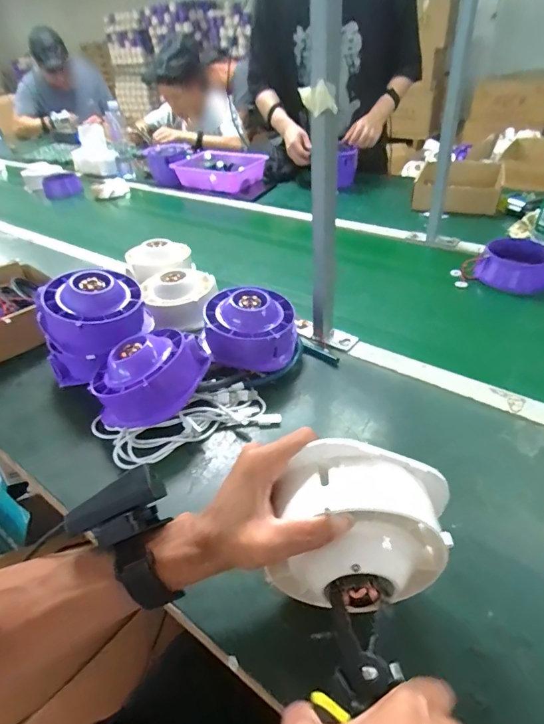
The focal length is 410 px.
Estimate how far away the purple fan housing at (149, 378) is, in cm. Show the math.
Edges: (94, 378), (203, 378)
Real size ~ 14.1 cm
Size in the image = 203 - 94 = 109 px
Depth = focal length * real size / size in the image = 410 * 14.1 / 109 = 53.0 cm
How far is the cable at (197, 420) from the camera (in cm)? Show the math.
Edges: (111, 456), (281, 415)
Real size ~ 21.9 cm
Size in the image = sqrt((281 - 111)**2 + (456 - 415)**2) = 175 px
Depth = focal length * real size / size in the image = 410 * 21.9 / 175 = 51.3 cm
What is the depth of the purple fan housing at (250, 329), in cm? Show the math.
Edges: (204, 329), (296, 329)
Real size ~ 13.4 cm
Size in the image = 296 - 204 = 92 px
Depth = focal length * real size / size in the image = 410 * 13.4 / 92 = 59.7 cm
